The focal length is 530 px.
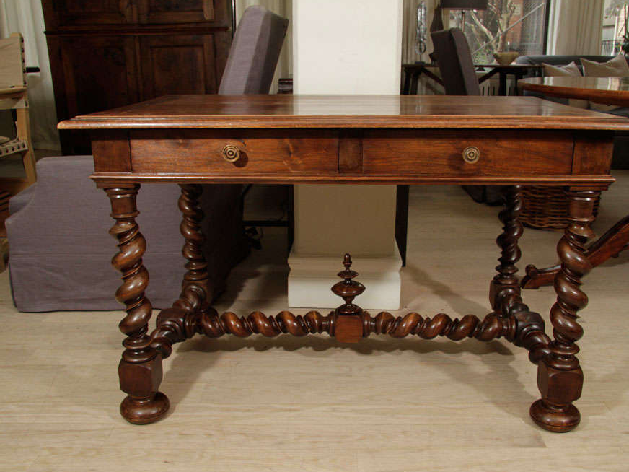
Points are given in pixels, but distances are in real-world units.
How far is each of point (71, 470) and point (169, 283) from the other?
2.47 feet

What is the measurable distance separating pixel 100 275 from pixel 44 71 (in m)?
3.55

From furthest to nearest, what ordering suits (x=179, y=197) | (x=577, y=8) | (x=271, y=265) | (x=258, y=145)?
(x=577, y=8)
(x=271, y=265)
(x=179, y=197)
(x=258, y=145)

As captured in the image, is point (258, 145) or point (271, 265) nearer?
point (258, 145)

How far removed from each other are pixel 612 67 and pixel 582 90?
10.2ft

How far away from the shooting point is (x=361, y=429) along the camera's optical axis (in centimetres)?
119

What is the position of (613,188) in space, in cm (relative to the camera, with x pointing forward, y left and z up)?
(342, -196, 31)

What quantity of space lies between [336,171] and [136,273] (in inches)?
19.5

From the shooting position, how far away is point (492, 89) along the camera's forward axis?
15.8 ft

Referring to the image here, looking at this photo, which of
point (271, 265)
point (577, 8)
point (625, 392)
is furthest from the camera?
point (577, 8)

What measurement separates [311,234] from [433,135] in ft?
2.63

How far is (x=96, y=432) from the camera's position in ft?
3.94

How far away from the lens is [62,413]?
127cm

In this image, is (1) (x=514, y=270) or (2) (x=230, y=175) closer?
(2) (x=230, y=175)

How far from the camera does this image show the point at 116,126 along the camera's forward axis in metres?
1.05

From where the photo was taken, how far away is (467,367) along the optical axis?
1435 millimetres

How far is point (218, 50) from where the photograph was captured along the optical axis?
3362 millimetres

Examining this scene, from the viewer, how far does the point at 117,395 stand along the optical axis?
1336 millimetres

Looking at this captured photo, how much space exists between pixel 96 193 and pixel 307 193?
65 cm

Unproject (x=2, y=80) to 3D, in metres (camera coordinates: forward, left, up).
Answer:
(2.52, 1.45, 0.72)

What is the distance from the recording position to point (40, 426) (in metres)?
1.23

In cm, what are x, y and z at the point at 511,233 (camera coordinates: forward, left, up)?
(152, -57, 1)

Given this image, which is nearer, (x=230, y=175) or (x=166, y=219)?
(x=230, y=175)
